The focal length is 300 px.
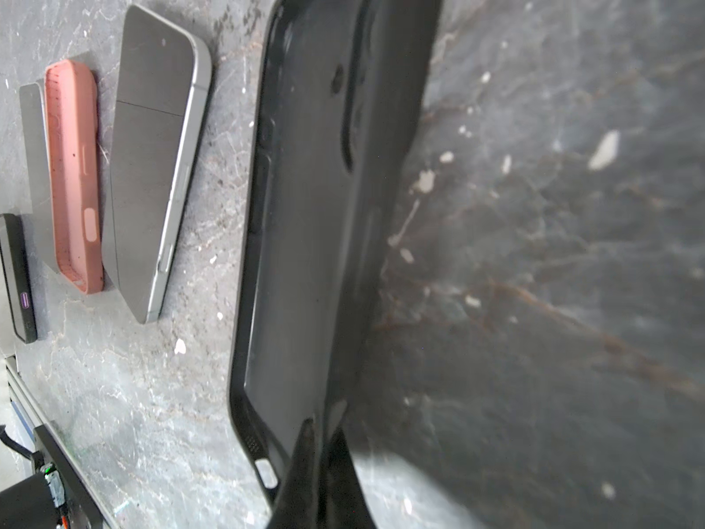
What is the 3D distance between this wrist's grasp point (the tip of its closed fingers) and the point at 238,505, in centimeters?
9.8

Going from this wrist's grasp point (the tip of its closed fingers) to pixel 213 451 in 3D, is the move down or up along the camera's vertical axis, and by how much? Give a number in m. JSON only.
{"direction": "down", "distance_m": 0.045}

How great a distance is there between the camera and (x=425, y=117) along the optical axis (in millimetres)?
84

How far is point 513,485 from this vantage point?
0.084 meters

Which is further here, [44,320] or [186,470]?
[44,320]

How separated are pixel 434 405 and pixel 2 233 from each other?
51.3cm

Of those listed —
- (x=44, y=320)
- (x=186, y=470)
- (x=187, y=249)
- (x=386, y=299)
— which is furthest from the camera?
(x=44, y=320)

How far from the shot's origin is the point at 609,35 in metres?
0.066

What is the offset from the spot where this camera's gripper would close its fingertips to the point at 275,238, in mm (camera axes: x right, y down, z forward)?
(-20, -60, 20)

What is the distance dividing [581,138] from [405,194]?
0.130 ft

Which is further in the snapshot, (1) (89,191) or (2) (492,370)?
(1) (89,191)

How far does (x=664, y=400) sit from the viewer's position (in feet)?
0.225

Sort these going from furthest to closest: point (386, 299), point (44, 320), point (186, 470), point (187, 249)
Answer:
point (44, 320)
point (186, 470)
point (187, 249)
point (386, 299)

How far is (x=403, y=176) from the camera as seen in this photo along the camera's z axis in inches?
3.50

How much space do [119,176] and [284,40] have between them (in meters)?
0.133

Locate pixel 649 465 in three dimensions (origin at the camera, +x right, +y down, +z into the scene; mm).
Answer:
(63, 40, 71)

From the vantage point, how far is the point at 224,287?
13.5 cm

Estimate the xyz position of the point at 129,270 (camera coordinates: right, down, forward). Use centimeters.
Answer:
(-14.0, 0.3, 17.2)

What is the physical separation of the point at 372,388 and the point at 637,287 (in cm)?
7.1

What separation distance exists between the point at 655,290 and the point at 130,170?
214 mm

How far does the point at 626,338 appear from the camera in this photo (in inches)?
2.76

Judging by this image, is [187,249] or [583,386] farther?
[187,249]

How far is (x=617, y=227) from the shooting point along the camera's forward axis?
2.71 inches

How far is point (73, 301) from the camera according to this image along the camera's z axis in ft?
0.804

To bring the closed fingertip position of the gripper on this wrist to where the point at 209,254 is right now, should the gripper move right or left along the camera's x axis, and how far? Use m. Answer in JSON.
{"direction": "left", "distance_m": 0.059}

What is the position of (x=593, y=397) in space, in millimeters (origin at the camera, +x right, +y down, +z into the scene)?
(54, 28, 74)
